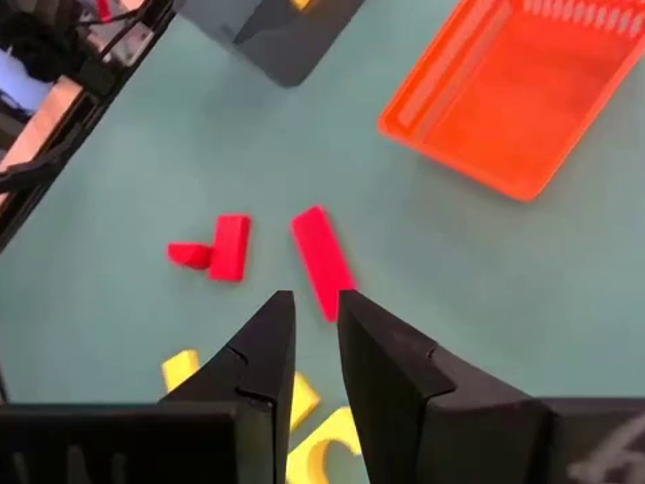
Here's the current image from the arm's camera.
(1) Is it the point at [112, 175] or the point at [368, 84] that's farther from the camera? Answer in a sentence.
Solution: Measured from the camera, the farther of the point at [112, 175] and the point at [368, 84] is the point at [112, 175].
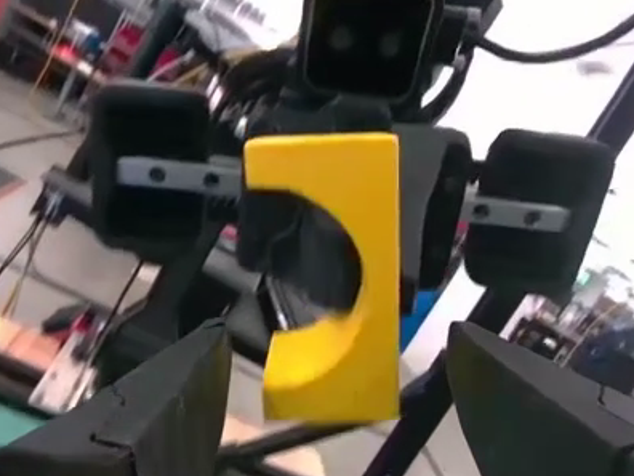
(2) Is it the point at [580, 385] or the point at [615, 7] that's farther from the camera? Answer in a sentence.
Solution: Measured from the camera, the farther of the point at [580, 385] and the point at [615, 7] is the point at [615, 7].
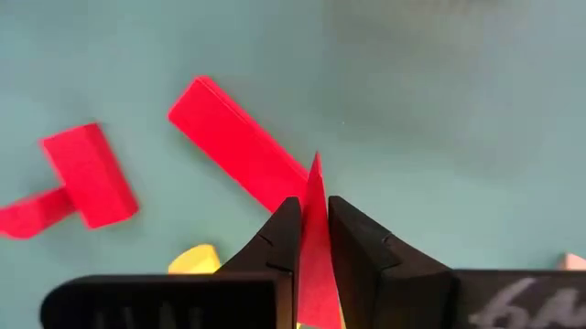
(3) Is it the point at [179, 156] or the point at [275, 229] that's farther from the camera? Answer in a sentence.
Solution: Measured from the camera, the farther of the point at [179, 156] and the point at [275, 229] is the point at [179, 156].
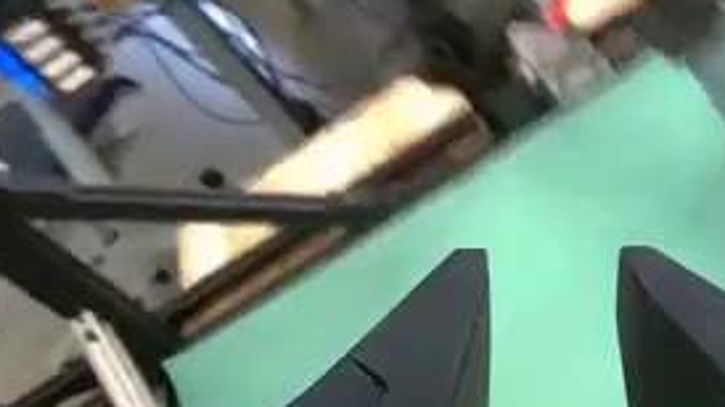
(4) Is it the point at [276, 59] or the point at [625, 96] that's farther from the camera? Answer in a sentence.
Solution: Measured from the camera, the farther of the point at [276, 59] and the point at [625, 96] is the point at [276, 59].
